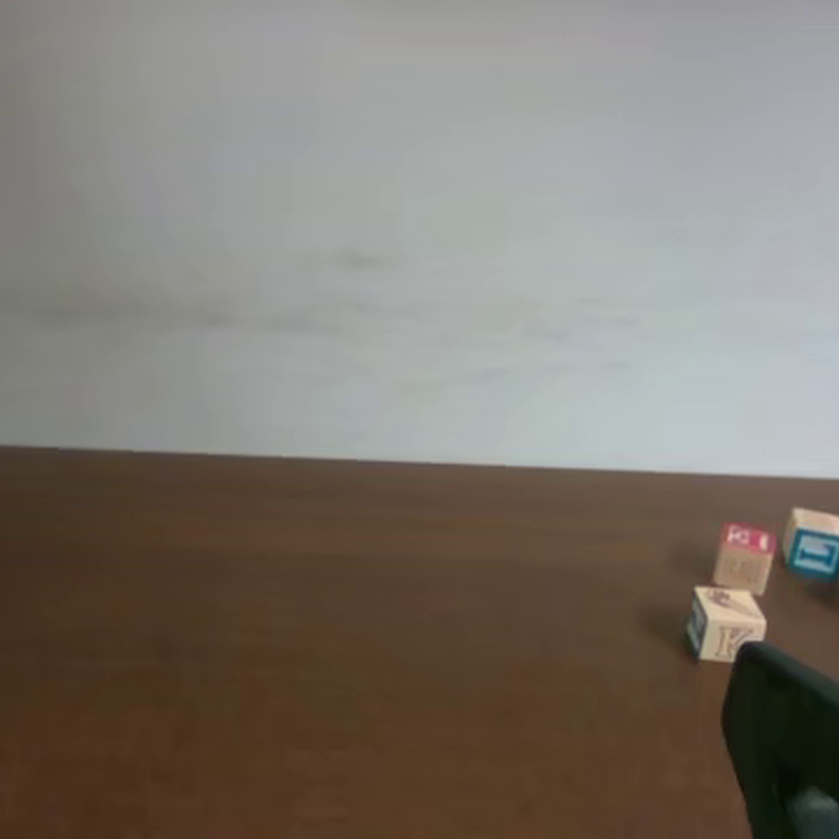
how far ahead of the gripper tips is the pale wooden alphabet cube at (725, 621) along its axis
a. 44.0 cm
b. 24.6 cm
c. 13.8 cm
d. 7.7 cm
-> b
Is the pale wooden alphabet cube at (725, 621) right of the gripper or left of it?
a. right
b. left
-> a
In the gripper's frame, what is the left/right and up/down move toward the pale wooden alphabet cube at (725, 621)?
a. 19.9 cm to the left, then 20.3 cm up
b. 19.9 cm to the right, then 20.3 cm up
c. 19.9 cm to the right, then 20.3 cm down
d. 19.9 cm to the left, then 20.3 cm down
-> c
